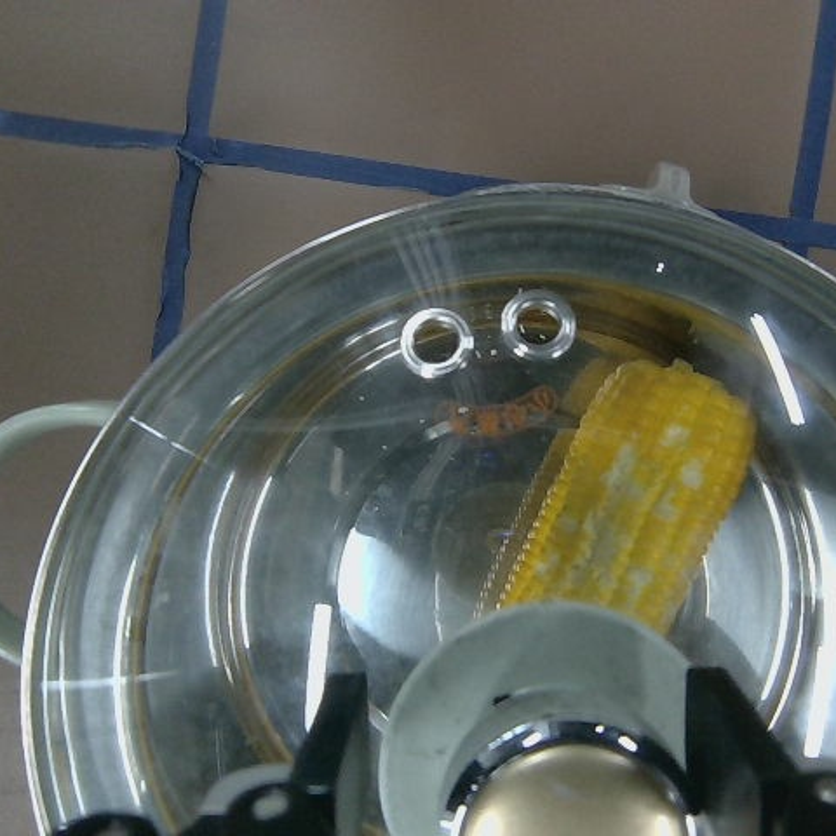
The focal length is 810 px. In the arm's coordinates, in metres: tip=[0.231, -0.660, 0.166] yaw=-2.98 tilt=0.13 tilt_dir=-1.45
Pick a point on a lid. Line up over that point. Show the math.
Lid: pixel (310, 492)
Going straight down, the gripper lands at: (522, 709)
Error right in the picture ≈ -0.063 m
Error up in the picture ≈ 0.036 m
Picture right, in the arm's axes = (cos(yaw), sin(yaw)) = (cos(-2.98), sin(-2.98)) = (-0.987, -0.161)
Picture up, in the arm's axes = (-sin(yaw), cos(yaw)) = (0.161, -0.987)
Move = error right * picture right + error up * picture up = -0.063 * (-0.987, -0.161) + 0.036 * (0.161, -0.987) = (0.068, -0.025) m
Goal = tip + move = (0.231, -0.660) + (0.068, -0.025) = (0.299, -0.685) m
Length of the move = sqrt(0.068^2 + (-0.025)^2) = 0.072 m
Lined up to begin with (within 0.02 m)? 0.072 >= 0.02, so no
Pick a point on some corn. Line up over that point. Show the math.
Corn: pixel (643, 488)
Going straight down, the gripper lands at: (522, 709)
Error right in the picture ≈ 0.041 m
Error up in the picture ≈ 0.038 m
Picture right, in the arm's axes = (cos(yaw), sin(yaw)) = (cos(-2.98), sin(-2.98)) = (-0.987, -0.161)
Picture up, in the arm's axes = (-sin(yaw), cos(yaw)) = (0.161, -0.987)
Move = error right * picture right + error up * picture up = 0.041 * (-0.987, -0.161) + 0.038 * (0.161, -0.987) = (-0.034, -0.044) m
Goal = tip + move = (0.231, -0.660) + (-0.034, -0.044) = (0.197, -0.704) m
Length of the move = sqrt((-0.034)^2 + (-0.044)^2) = 0.056 m
Lined up to begin with (within 0.02 m)? 0.056 >= 0.02, so no
